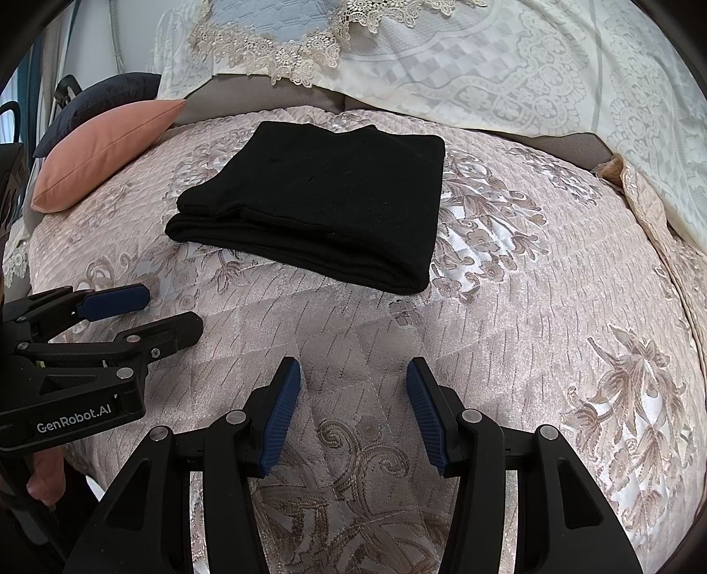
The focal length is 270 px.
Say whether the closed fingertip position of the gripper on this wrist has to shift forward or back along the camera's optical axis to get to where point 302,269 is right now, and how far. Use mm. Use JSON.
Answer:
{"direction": "forward", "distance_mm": 32}

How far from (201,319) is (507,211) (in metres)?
0.240

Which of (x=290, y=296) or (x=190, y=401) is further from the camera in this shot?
(x=290, y=296)

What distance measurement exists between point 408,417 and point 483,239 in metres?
0.132

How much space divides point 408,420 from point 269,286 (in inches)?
4.11

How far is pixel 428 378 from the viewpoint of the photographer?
0.098 metres

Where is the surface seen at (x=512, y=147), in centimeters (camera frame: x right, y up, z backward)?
(24.1, 22.4, -31.1)

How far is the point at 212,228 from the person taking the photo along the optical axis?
177mm

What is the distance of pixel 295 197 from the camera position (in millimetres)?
160

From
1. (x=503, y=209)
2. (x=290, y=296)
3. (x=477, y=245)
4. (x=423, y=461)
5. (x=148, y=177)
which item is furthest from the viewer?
(x=148, y=177)

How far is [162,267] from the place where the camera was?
0.574ft

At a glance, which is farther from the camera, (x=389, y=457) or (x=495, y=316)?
(x=495, y=316)

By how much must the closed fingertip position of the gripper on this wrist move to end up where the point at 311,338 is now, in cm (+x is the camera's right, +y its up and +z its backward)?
(-2.1, 1.6, -0.2)

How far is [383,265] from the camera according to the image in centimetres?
14.1

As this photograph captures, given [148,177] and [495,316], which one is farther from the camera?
[148,177]

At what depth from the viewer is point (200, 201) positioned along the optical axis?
0.178 metres

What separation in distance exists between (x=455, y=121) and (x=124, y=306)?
48.3 centimetres

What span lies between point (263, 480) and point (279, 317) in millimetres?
82

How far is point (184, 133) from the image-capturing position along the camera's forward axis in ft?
1.530

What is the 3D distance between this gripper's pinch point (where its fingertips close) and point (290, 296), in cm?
5.4

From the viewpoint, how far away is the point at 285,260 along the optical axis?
0.164m

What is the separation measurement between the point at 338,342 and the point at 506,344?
8.6 centimetres

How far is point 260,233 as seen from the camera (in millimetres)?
164

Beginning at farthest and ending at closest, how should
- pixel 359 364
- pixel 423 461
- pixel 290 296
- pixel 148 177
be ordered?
pixel 148 177 > pixel 290 296 > pixel 359 364 > pixel 423 461

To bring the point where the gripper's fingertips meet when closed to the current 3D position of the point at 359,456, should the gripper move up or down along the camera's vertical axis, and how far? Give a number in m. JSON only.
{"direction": "down", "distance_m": 0.027}

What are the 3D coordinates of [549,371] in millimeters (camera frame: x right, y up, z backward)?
(101, -38, -109)

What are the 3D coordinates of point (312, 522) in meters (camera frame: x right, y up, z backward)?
(-0.015, -0.087, -0.078)
